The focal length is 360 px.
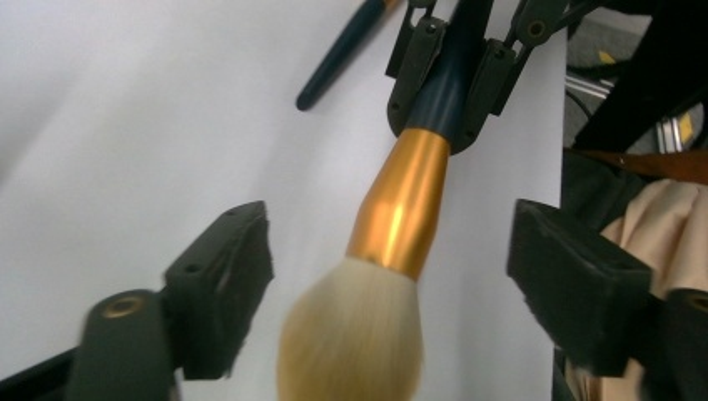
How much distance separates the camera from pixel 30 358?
14.8 centimetres

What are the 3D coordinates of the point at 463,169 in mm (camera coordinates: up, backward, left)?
(19, -221, -66)

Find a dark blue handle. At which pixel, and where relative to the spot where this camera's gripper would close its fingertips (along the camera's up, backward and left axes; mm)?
[339,57], offset (98, -115, 19)

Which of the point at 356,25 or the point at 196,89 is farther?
the point at 356,25

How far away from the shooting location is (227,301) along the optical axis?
71 millimetres

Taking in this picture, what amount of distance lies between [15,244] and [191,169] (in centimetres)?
8.1

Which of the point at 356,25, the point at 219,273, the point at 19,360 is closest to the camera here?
the point at 219,273

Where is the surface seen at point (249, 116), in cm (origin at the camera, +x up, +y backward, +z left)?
(4.9, -21.0, 6.1)

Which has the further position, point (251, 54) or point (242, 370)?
point (251, 54)

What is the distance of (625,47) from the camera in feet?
4.341

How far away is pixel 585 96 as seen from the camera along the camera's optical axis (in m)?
1.188

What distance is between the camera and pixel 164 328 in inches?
2.40

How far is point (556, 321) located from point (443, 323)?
11.1 cm

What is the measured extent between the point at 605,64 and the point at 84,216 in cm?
141.3

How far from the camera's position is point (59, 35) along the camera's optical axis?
8.23 inches

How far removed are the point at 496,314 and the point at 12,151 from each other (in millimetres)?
259

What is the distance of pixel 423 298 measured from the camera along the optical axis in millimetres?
186

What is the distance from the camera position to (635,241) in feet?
0.857
